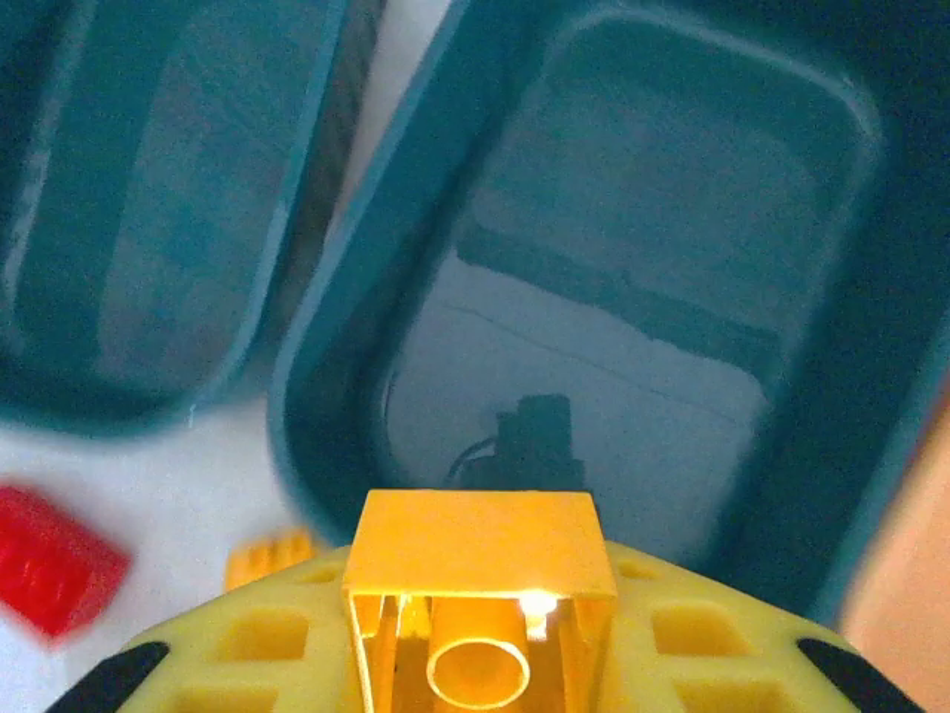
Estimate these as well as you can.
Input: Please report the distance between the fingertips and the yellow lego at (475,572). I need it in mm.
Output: 27 mm.
